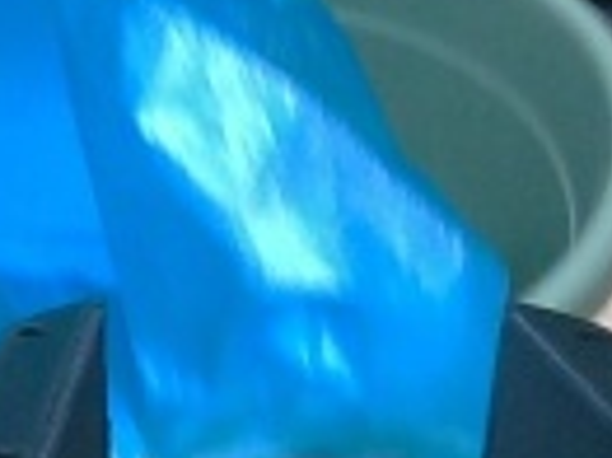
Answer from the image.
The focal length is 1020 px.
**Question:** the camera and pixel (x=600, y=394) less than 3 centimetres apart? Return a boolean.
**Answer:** false

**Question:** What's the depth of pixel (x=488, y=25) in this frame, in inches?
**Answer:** 11.1

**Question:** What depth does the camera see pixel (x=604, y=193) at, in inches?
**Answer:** 8.1

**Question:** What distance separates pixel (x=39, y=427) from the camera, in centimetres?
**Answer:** 7.6

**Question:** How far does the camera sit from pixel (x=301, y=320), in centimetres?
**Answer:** 14.7

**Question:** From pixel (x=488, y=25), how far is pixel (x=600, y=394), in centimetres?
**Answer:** 20.8

